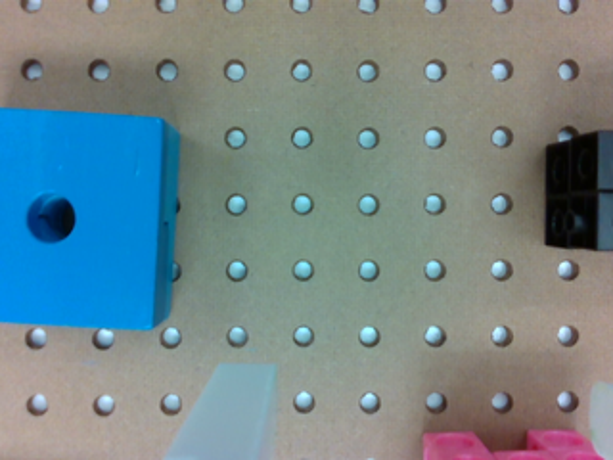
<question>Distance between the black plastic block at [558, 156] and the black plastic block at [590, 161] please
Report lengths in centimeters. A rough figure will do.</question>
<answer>roughly 2 centimetres</answer>
